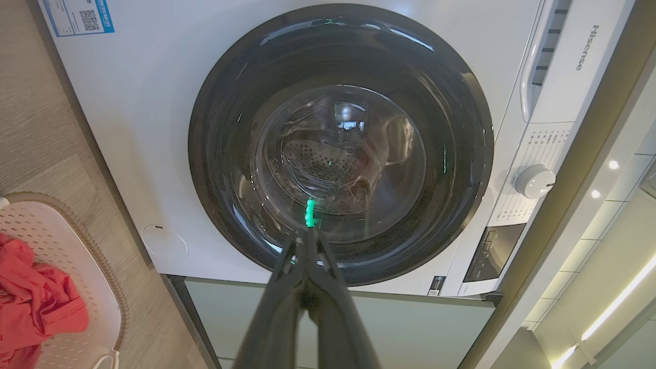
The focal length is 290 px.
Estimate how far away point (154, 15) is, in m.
0.385
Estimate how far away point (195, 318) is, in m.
0.844
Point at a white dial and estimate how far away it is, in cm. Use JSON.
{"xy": [534, 181], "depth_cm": 42.9}
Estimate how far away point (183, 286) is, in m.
0.755
